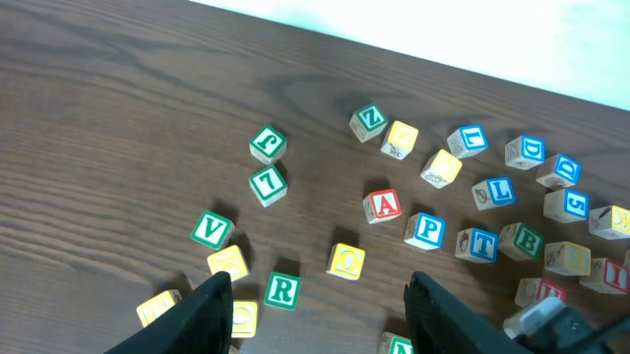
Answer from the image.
If the yellow-edged block at (346, 261) were moved slightly rightward in the frame, would it get farther from the yellow block at (160, 300) in the image? Answer: yes
With the photo rotated by one half turn, is the yellow block at (160, 300) to the left or right of the yellow-edged block at (346, 261)? Answer: right
